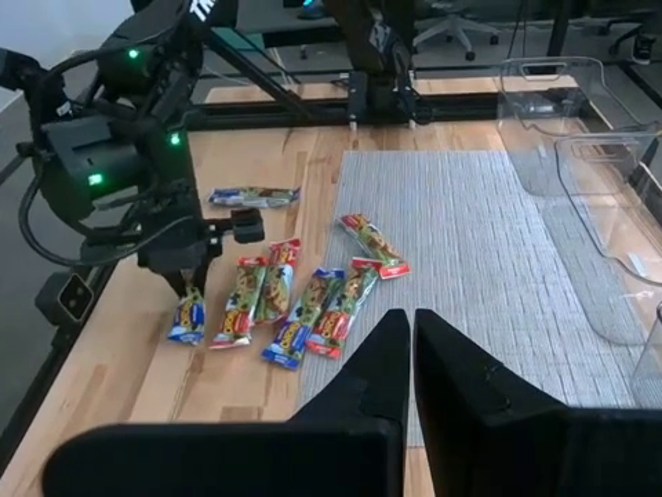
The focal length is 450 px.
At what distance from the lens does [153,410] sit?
447mm

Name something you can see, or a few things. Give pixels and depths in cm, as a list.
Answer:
- grey mat (430, 246): 57.6 cm

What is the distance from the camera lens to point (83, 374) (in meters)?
0.48

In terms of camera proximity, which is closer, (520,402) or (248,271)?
(520,402)

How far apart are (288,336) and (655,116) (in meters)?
2.93

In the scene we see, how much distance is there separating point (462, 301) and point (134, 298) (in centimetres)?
39.1

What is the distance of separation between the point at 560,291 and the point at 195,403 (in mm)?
418

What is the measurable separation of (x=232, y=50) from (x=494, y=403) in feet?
2.62

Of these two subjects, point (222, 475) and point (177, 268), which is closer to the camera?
point (222, 475)

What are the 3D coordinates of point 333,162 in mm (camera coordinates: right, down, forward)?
(5, -142, 736)

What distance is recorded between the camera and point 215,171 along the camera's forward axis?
74.2 centimetres

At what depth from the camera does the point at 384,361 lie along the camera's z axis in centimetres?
7.4

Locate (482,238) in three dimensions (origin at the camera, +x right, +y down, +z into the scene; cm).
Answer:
(20.2, -1.4, 57.8)

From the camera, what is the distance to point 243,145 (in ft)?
2.60

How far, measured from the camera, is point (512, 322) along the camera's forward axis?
479 mm

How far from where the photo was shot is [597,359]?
1.427 feet

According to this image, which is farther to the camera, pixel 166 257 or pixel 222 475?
pixel 166 257

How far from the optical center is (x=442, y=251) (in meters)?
0.56
